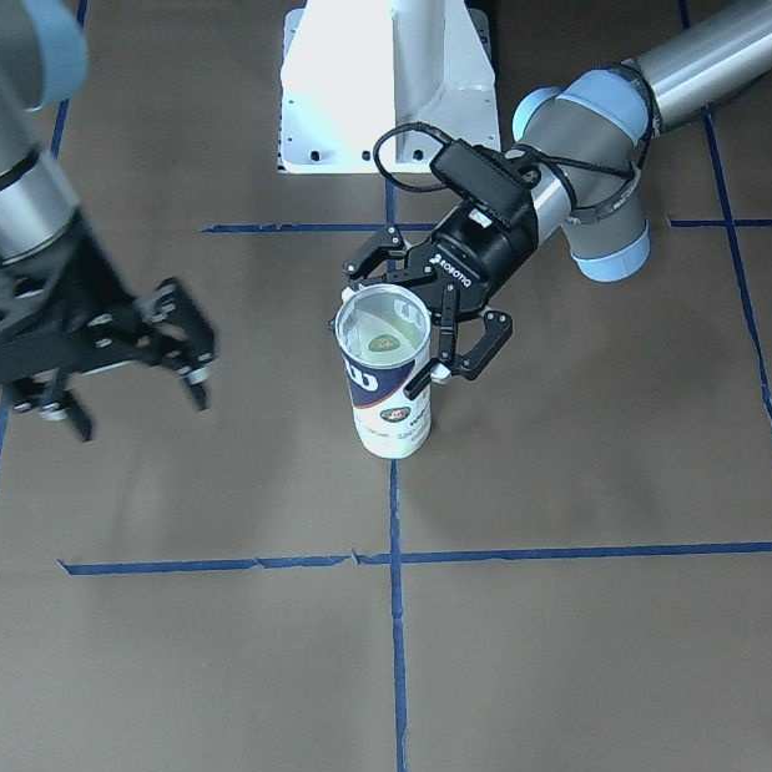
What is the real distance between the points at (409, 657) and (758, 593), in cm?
34.4
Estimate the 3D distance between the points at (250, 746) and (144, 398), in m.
0.37
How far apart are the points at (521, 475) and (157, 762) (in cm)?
42.9
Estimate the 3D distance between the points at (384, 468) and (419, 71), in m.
0.47
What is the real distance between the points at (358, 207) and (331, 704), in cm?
56.4
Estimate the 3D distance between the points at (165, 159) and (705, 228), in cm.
64.4
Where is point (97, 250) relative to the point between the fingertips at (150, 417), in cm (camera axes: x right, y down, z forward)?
0.5, -10.2, -10.9
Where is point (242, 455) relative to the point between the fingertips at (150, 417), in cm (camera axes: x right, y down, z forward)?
1.8, 3.0, 21.4
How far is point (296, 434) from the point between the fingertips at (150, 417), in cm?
23.3
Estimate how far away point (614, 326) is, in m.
0.96
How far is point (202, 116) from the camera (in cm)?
105.2
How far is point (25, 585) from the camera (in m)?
0.81
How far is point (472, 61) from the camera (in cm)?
104.4
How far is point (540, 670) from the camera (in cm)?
79.6
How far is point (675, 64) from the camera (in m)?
0.85
